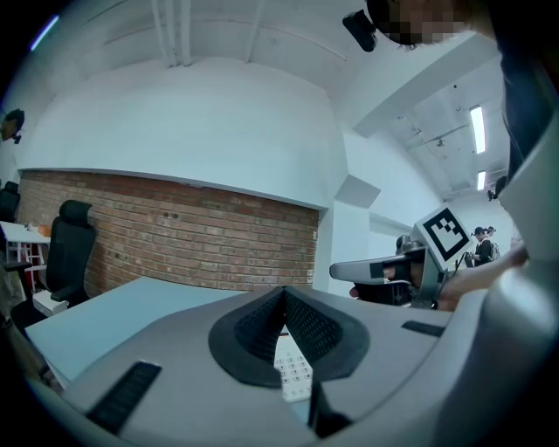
Please give distance of pixel (196, 196) from pixel (237, 102). Use metres.
Answer: About 0.846 m.
For pixel (196, 196) and pixel (375, 256), which is farther from the camera?
Answer: Probably pixel (375, 256).
Roughly how far is pixel (375, 256) from pixel (208, 189) in the actual scene in metres?
Answer: Looks like 1.714 m.
